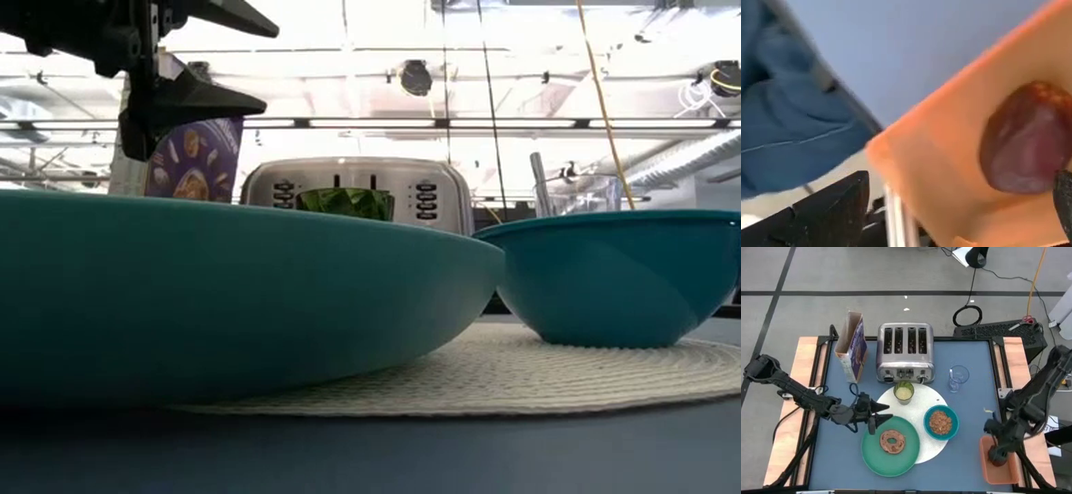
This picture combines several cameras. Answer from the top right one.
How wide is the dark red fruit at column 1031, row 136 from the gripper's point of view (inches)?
about 2.2 inches

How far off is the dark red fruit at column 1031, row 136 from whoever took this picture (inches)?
about 7.0 inches

